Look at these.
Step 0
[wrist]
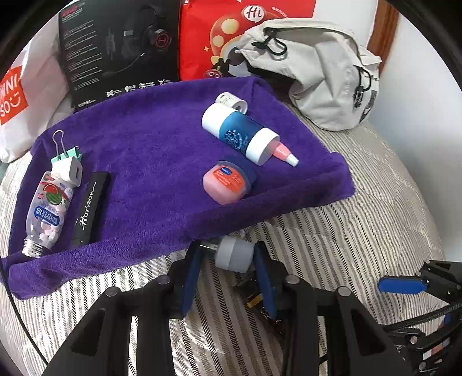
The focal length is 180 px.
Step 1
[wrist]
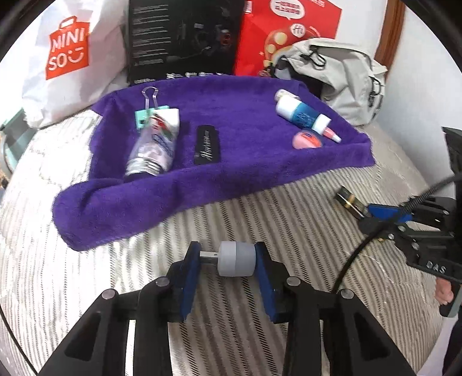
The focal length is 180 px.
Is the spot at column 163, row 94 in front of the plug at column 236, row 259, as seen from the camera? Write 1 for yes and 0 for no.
0

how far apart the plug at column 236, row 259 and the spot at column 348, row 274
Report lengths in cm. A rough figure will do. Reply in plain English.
The segment joining the plug at column 236, row 259 and the spot at column 348, row 274 has a length of 10 centimetres.

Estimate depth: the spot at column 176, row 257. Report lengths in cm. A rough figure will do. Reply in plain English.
The camera sees the spot at column 176, row 257 at a depth of 12 centimetres.

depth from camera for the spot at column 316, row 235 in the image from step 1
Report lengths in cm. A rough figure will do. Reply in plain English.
The spot at column 316, row 235 in the image from step 1 is at a depth of 14 centimetres.

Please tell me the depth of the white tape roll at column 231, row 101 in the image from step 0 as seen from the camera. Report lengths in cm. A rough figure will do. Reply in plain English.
From where the picture was taken, the white tape roll at column 231, row 101 in the image from step 0 is about 19 centimetres away.

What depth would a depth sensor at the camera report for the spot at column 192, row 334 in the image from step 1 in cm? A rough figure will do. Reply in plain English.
The photo places the spot at column 192, row 334 in the image from step 1 at a depth of 9 centimetres.

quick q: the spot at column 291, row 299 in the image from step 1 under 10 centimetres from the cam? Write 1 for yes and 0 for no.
1

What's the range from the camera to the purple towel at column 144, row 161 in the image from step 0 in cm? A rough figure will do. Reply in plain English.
The z-distance from the camera to the purple towel at column 144, row 161 in the image from step 0 is 16 centimetres.

